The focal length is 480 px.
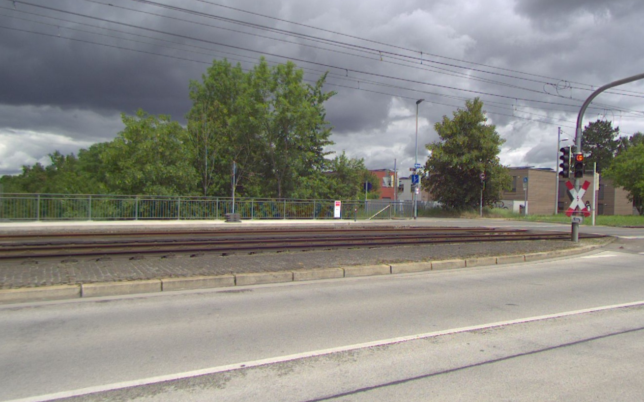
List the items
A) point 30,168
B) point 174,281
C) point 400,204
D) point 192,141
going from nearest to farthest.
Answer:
1. point 174,281
2. point 192,141
3. point 400,204
4. point 30,168

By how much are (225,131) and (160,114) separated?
33.2 feet

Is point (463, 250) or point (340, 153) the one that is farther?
point (340, 153)

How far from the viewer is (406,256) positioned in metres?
10.8

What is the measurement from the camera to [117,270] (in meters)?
8.31

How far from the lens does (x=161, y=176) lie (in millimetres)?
26193

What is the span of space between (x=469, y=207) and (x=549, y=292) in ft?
108

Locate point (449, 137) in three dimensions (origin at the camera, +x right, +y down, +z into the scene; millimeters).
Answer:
(10504, -5080, 39959)

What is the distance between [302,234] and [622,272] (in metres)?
8.80

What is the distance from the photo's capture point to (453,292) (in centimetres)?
777

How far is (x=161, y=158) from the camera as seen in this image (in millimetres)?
28139

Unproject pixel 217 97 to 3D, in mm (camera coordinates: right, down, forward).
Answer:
(-7608, -7203, 35070)

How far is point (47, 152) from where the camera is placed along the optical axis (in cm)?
6732

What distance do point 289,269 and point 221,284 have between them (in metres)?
1.37

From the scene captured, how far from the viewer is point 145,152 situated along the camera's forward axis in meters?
26.2

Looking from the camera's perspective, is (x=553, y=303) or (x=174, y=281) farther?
(x=174, y=281)

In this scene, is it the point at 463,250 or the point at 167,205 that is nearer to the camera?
the point at 463,250

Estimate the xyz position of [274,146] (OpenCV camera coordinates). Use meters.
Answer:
(-3.44, -3.75, 34.48)

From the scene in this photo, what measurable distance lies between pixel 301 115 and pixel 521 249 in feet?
59.8

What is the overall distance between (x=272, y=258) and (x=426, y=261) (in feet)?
11.3

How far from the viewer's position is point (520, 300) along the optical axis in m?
7.40

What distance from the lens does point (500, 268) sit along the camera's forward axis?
35.4 feet

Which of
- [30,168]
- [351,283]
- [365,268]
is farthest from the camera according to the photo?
[30,168]
